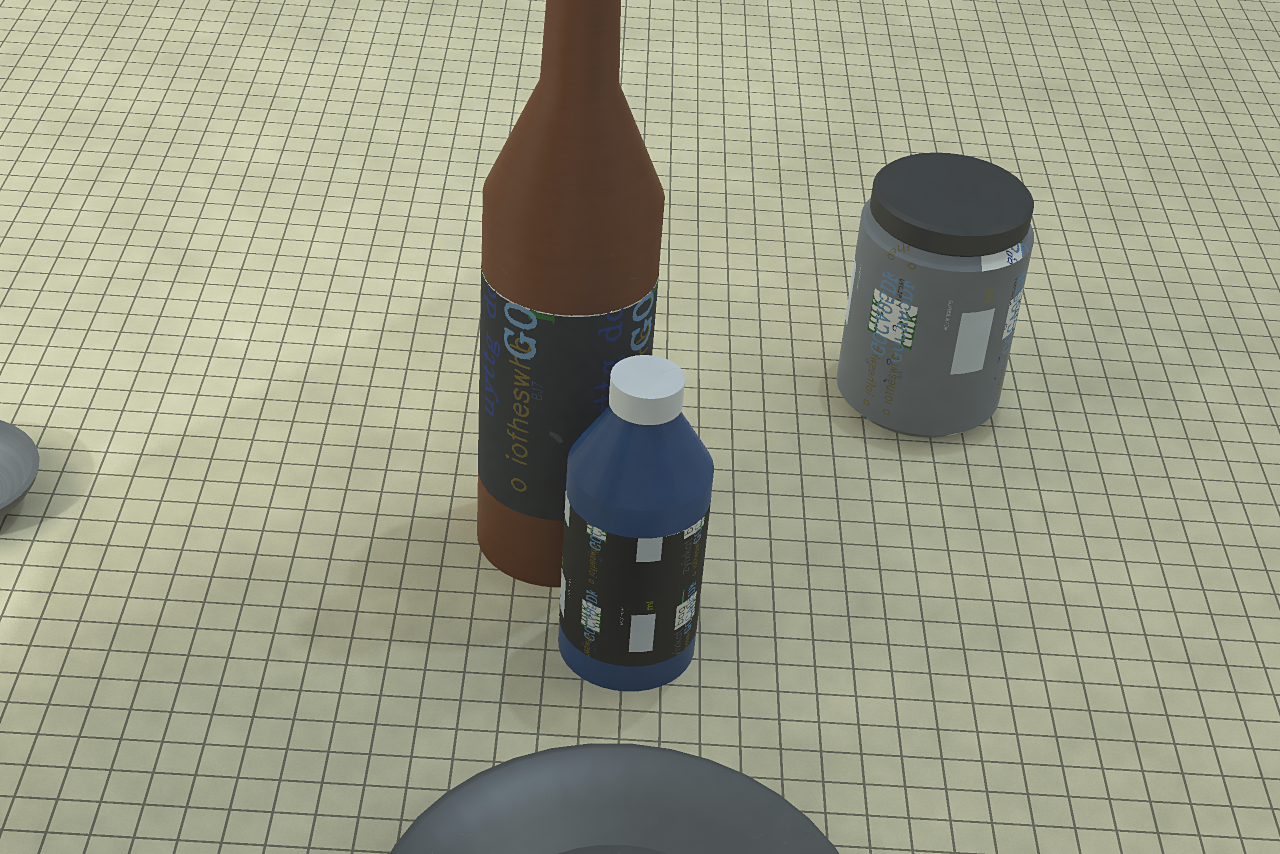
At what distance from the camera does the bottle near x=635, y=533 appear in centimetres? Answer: The depth is 78.6 centimeters.
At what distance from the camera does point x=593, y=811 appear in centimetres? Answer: The depth is 77.2 centimeters.
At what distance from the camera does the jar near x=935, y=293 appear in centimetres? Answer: The depth is 94.1 centimeters.
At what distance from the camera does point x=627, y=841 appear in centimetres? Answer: The depth is 76.7 centimeters.
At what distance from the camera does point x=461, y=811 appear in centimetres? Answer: The depth is 75.8 centimeters.
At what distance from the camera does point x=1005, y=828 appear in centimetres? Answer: The depth is 79.1 centimeters.
